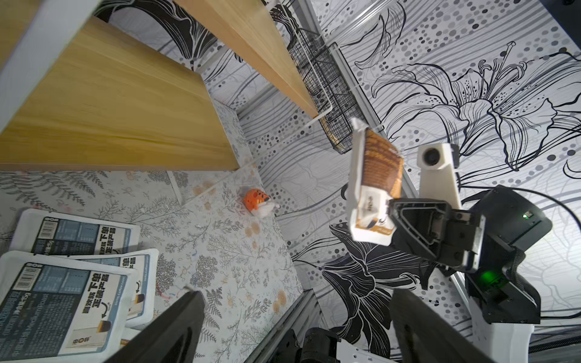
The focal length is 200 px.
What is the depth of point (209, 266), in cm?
43.6
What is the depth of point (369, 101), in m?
0.717
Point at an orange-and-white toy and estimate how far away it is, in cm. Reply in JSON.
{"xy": [259, 203], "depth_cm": 61.1}
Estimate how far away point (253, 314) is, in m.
0.482
